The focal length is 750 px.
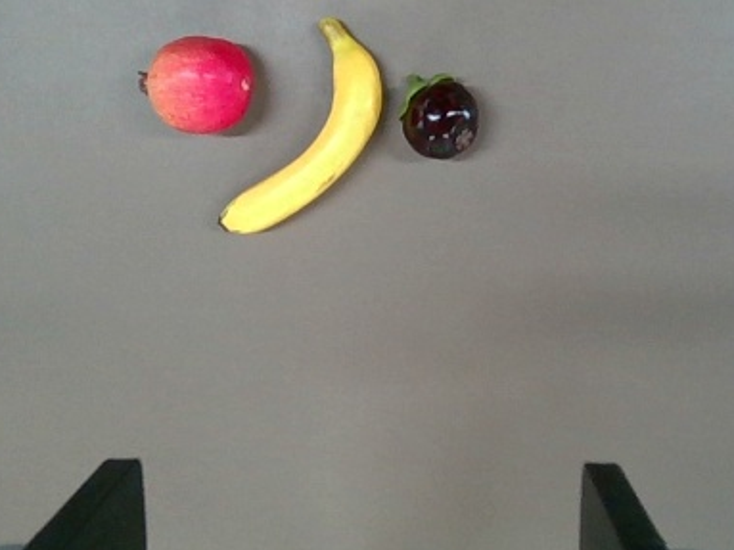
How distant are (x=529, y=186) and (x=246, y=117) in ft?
0.80

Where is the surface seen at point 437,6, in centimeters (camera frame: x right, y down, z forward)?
(5.7, -21.5, 57.9)

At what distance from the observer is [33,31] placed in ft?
2.03

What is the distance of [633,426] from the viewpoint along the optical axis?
648 mm

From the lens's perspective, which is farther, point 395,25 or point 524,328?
point 524,328

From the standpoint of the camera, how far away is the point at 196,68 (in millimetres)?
545

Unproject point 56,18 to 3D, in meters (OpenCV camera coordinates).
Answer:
(-0.257, -0.213, 0.614)

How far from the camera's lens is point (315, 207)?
0.63 metres

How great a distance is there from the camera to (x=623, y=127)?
1.923 feet

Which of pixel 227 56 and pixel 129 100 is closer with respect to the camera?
pixel 227 56

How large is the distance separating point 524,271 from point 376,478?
23.3 centimetres

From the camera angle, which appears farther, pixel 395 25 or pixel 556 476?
pixel 556 476

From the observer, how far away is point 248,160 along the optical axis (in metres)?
0.63

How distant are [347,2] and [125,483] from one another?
511 mm

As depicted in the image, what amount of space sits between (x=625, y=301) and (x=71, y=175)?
0.49 meters

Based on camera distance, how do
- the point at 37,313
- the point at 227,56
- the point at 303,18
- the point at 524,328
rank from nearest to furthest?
the point at 227,56 → the point at 303,18 → the point at 524,328 → the point at 37,313

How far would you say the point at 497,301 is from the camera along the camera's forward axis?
634 millimetres

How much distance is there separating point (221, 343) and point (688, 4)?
1.585ft

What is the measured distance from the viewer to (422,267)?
633mm

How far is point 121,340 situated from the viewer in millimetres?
681

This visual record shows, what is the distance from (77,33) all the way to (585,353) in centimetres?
50.6

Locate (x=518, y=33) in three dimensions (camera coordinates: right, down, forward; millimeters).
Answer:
(121, -194, 577)

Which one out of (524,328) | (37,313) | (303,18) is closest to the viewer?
(303,18)
